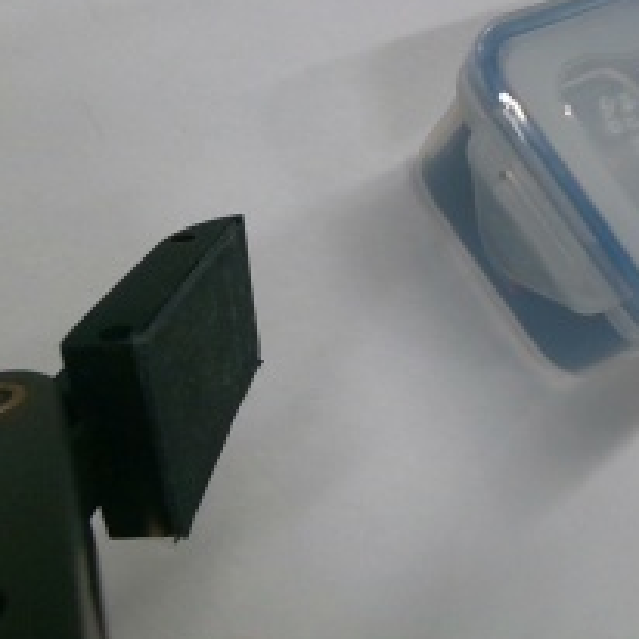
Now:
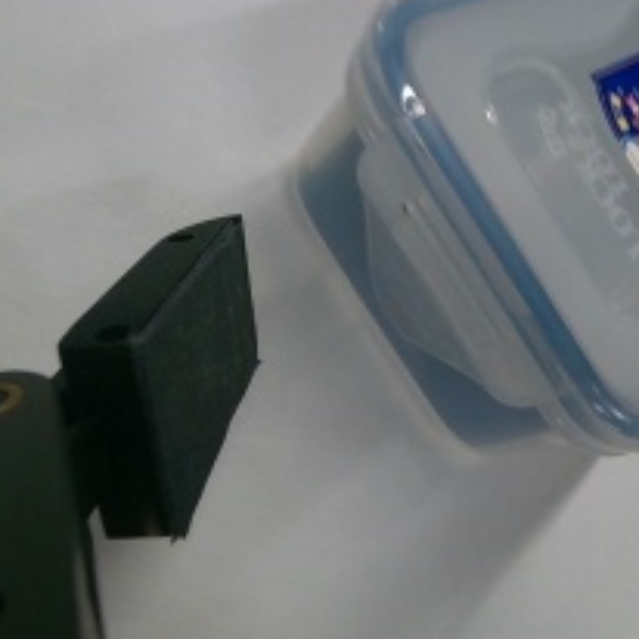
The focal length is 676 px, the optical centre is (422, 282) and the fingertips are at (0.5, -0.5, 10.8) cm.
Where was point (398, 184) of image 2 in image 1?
[498, 157]
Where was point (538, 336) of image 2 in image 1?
[604, 258]
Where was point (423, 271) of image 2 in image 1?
[517, 221]
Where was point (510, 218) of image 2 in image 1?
[580, 177]
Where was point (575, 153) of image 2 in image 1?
[631, 131]
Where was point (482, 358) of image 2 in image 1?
[563, 280]
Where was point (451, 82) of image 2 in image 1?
[534, 83]
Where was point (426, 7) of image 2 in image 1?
[515, 30]
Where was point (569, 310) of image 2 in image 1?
[628, 242]
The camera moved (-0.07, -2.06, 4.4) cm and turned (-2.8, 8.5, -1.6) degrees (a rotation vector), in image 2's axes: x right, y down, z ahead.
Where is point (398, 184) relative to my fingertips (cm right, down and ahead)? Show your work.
Same point in image 1: (498, 157)
Lens distortion: small
Corrected for the turn = (498, 157) rotated by (2.8, -8.5, 1.6) degrees = (402, 124)
Shift in y = 124 - 184 = -60 px
Pixels from centre = 124 - 282 = -158 px
Depth = (focal length * move down - pixels from centre * move ahead) / shift = (676 * (-2.06) - (-158) * 4.4) / (-60) = (-1392.56 - (-695.2)) / (-60) = -697.36 / (-60) = 11.6 cm
Right of the camera = (x - centre x) * depth / focal length = (398 - 422) * 11.6 / 676 = -0.4 cm
Down from the camera = (y - centre y) * depth / focal length = (184 - 282) * 11.6 / 676 = -1.7 cm
Offset = (right, down, depth) - fingertips = (-0.4, -1.7, 11.6) - (0.5, -0.5, 10.8) = (-0.9, -1.2, 0.8) cm
Would closing now pinch that exact spot? maybe
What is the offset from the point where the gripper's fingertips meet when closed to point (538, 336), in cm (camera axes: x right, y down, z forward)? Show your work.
Same point in image 1: (604, 258)
Lens distortion: small
Corrected for the turn = (604, 258) rotated by (2.8, -8.5, 1.6) degrees = (501, 230)
Shift in y = 230 - 336 = -106 px
Pixels from centre = 230 - 282 = -52 px
Depth = (focal length * move down - pixels from centre * move ahead) / shift = (676 * (-2.06) - (-52) * 4.4) / (-106) = (-1392.56 - (-228.8)) / (-106) = -1163.76 / (-106) = 11.0 cm
Right of the camera = (x - centre x) * depth / focal length = (538 - 422) * 11.0 / 676 = 1.9 cm
Down from the camera = (y - centre y) * depth / focal length = (336 - 282) * 11.0 / 676 = 0.9 cm
Offset = (right, down, depth) - fingertips = (1.9, 0.9, 11.0) - (0.5, -0.5, 10.8) = (1.4, 1.4, 0.2) cm
Would closing now pinch that exact spot? maybe
